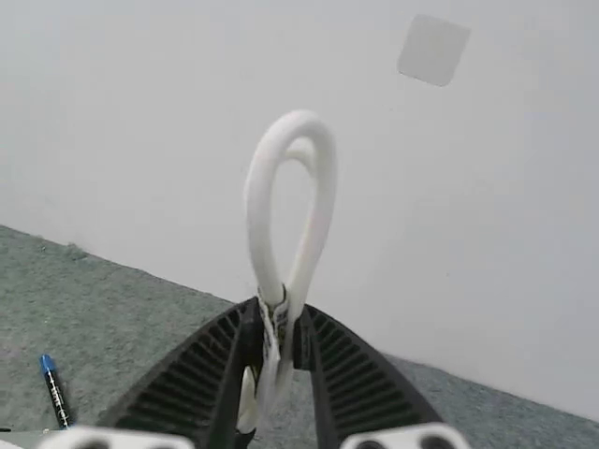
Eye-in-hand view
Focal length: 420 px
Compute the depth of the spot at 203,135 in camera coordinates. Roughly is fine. 55 centimeters
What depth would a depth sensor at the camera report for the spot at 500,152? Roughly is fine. 47 centimeters
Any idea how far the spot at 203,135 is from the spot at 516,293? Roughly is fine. 44 centimeters
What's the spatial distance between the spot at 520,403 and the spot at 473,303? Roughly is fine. 15 centimeters
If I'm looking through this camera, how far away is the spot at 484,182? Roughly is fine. 48 centimeters
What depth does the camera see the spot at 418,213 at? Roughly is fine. 52 centimeters
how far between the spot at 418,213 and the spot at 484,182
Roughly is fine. 8 centimeters
